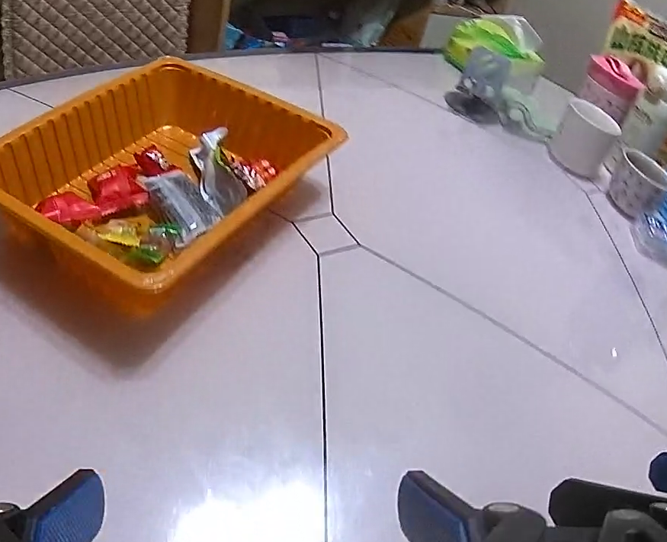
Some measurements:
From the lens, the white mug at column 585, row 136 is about 71.3 cm away.
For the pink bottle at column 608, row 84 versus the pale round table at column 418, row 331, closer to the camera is the pale round table.
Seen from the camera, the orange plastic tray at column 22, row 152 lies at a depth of 41.3 cm.
